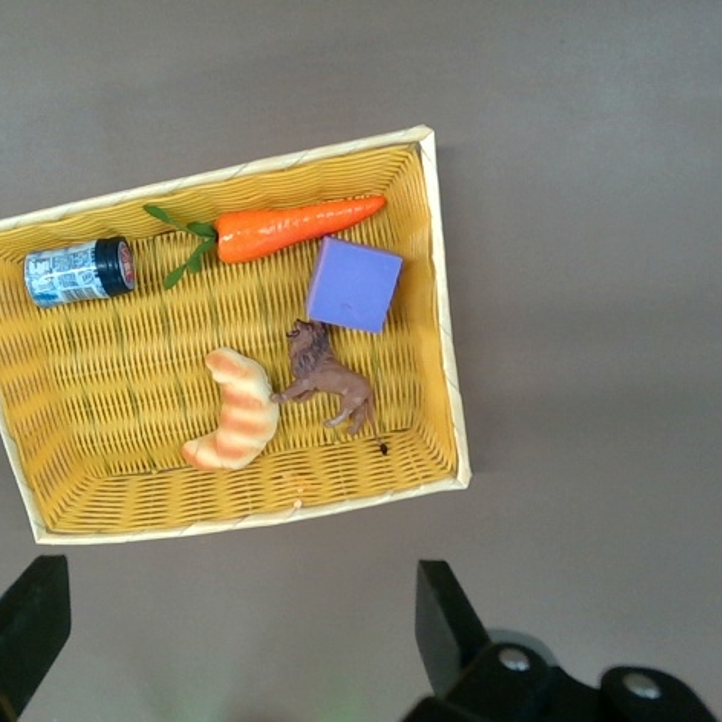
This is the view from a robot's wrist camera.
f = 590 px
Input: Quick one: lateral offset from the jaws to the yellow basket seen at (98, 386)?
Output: left by 6.2 in
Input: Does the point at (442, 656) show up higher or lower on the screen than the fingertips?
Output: lower
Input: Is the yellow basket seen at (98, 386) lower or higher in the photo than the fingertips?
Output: higher
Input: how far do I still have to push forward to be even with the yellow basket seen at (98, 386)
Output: 14.8 in
